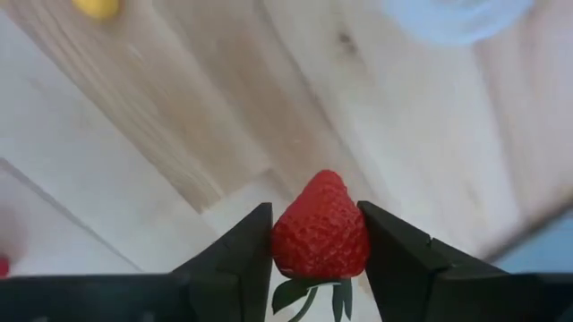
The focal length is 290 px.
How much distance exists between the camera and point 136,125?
0.124 meters

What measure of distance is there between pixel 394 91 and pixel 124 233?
148mm

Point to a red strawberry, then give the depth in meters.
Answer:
(320, 234), 0.085 meters

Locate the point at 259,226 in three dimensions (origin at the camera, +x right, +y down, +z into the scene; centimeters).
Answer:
(-0.8, 1.8, 8.3)

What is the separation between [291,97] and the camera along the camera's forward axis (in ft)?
0.430

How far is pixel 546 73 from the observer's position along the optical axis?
15.0 cm

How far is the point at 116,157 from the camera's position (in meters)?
0.127

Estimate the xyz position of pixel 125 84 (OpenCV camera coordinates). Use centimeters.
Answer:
(-6.6, -3.2, 11.7)

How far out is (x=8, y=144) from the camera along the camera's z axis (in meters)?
0.118

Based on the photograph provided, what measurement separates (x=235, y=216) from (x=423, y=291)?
0.104m

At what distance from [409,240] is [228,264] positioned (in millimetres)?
44

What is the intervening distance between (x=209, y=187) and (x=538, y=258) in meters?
0.219

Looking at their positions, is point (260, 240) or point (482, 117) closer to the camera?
point (260, 240)

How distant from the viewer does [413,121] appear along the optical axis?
0.481 ft

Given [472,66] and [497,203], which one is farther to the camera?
[497,203]

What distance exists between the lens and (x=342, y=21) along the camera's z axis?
0.404 feet

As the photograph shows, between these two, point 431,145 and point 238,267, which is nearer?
point 238,267

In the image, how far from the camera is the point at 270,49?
122 millimetres
